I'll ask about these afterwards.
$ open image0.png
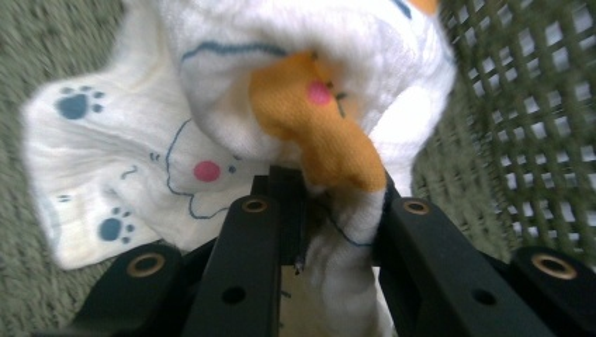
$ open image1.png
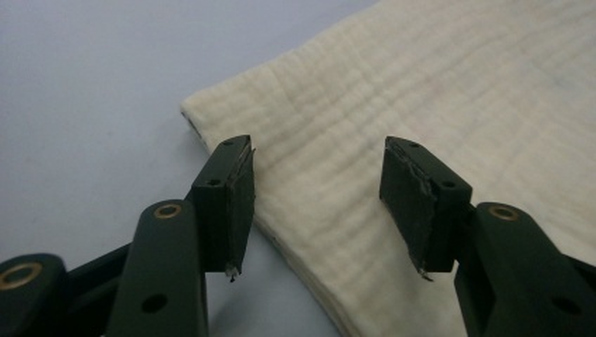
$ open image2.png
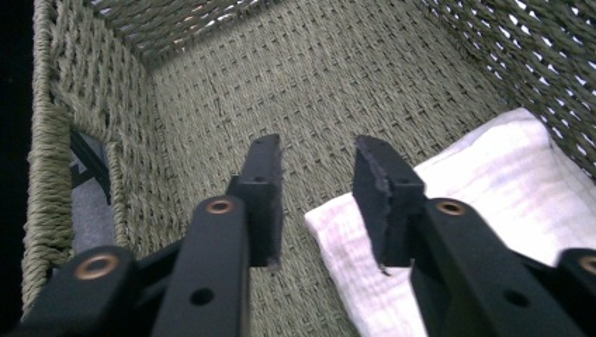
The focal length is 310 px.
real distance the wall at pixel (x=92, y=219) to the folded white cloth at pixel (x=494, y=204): 118.9 cm
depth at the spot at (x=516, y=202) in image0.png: 15.8 cm
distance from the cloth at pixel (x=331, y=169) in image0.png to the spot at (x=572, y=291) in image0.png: 5.3 cm
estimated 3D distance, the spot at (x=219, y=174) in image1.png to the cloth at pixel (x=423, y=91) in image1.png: 10.8 cm
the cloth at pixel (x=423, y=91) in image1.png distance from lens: 14.2 cm
